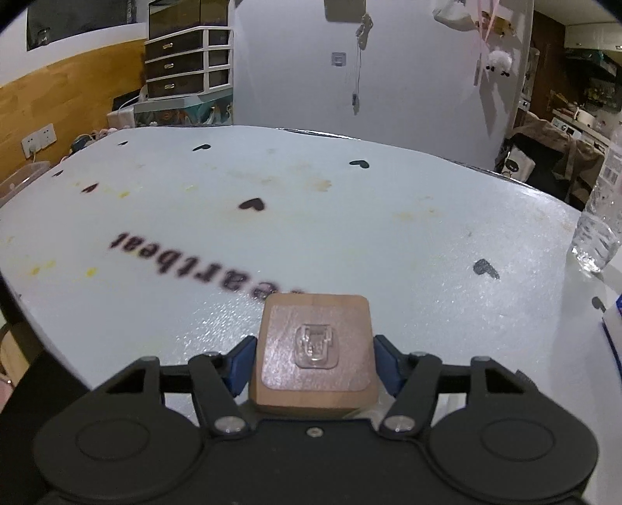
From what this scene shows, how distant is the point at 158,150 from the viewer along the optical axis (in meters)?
0.429

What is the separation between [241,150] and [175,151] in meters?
0.125

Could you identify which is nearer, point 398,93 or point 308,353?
point 308,353

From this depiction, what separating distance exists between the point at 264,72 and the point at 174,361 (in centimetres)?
122.3

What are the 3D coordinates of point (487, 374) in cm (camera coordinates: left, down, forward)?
(-5.4, 3.4, 7.6)

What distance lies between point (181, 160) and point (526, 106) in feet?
11.227

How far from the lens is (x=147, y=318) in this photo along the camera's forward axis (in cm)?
17.9

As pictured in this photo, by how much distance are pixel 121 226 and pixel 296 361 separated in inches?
10.25

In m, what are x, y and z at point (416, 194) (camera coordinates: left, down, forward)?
(-0.118, -0.090, 0.322)

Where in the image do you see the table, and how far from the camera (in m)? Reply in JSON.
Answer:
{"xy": [350, 232], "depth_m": 0.259}

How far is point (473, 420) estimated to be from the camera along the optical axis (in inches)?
2.03

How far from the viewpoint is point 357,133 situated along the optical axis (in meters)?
1.050

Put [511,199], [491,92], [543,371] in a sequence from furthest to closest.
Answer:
1. [491,92]
2. [511,199]
3. [543,371]

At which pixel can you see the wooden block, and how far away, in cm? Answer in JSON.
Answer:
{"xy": [314, 356], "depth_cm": 12.1}

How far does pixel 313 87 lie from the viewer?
3.230ft

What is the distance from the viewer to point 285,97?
1.043m

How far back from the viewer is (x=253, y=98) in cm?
108.1

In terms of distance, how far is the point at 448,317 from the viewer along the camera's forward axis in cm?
19.1

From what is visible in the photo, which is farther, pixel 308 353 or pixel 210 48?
pixel 210 48
